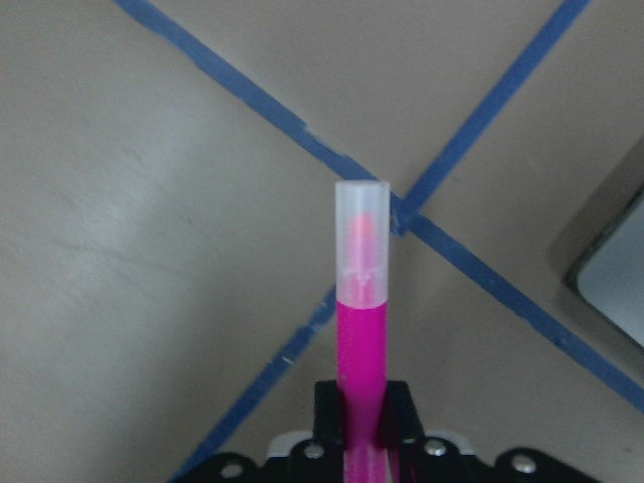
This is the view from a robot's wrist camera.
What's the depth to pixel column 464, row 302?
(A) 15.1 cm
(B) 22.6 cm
B
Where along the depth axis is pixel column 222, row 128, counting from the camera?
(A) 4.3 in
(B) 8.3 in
B
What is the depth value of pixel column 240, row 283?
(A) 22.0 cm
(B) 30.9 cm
A
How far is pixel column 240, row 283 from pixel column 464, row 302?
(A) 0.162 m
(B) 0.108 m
B
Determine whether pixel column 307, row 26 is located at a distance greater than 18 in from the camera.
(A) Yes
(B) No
B
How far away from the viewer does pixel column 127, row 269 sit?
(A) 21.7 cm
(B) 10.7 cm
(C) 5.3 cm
A
